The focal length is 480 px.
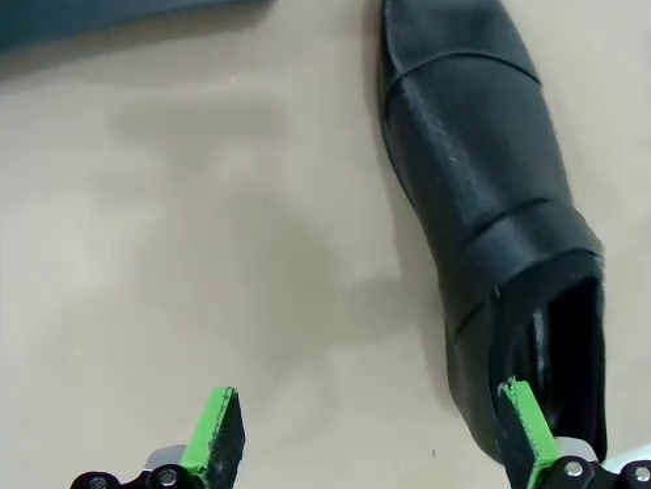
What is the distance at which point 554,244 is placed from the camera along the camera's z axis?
0.17 metres

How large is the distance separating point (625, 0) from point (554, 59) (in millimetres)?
83

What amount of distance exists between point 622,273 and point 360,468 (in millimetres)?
217

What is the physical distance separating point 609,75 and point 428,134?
156mm

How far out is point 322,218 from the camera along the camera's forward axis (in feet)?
0.79

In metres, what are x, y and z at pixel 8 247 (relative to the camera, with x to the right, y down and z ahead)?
(-0.174, -0.001, 0.219)

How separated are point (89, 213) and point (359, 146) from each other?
143 mm

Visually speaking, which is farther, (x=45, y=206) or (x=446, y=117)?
(x=45, y=206)

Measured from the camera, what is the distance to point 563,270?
0.17 meters

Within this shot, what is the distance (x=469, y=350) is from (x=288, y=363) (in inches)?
4.15

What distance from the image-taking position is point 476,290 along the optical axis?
179 mm

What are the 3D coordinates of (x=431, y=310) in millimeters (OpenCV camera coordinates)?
(59, 37, 259)

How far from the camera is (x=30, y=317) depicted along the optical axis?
227 mm

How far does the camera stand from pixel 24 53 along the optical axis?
20.0 centimetres

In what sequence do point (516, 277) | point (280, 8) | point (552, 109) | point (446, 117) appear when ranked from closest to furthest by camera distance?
point (516, 277) → point (446, 117) → point (280, 8) → point (552, 109)

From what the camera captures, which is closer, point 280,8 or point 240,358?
point 280,8

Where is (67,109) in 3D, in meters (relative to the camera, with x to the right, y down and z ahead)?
(-0.132, -0.070, 0.211)

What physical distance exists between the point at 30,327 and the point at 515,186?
0.845ft

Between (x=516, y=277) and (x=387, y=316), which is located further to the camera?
(x=387, y=316)

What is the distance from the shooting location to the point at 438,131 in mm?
192

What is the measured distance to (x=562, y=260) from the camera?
0.17 m

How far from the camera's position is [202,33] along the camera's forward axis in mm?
214

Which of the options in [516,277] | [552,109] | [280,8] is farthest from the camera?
[552,109]
